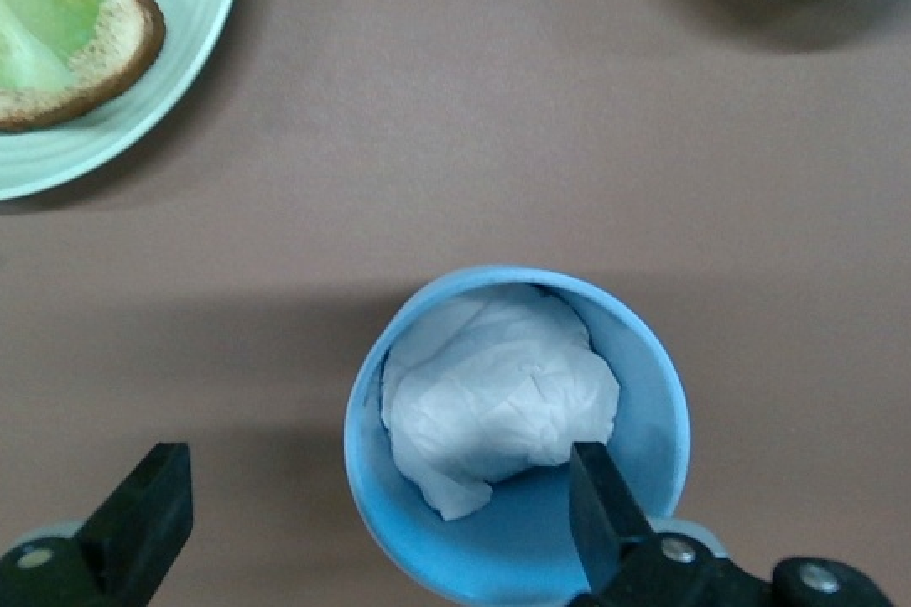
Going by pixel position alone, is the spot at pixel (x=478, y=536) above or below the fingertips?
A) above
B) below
B
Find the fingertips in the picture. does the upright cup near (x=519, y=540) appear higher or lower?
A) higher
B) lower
B
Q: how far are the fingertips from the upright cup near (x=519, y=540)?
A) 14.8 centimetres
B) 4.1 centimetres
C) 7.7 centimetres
B
